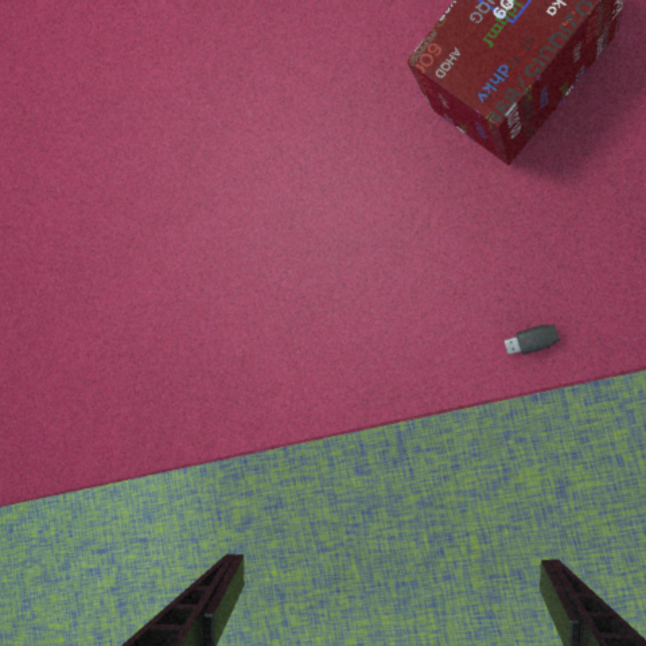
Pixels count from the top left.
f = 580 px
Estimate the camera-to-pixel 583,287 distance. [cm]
~30.2 cm
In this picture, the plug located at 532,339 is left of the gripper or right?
right
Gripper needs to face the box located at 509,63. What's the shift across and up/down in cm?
right by 5.3 cm, then up by 17.0 cm
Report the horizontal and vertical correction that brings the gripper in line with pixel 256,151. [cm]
left by 8.7 cm, then up by 14.9 cm
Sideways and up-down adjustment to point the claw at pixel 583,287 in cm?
right by 9.9 cm, then up by 6.7 cm
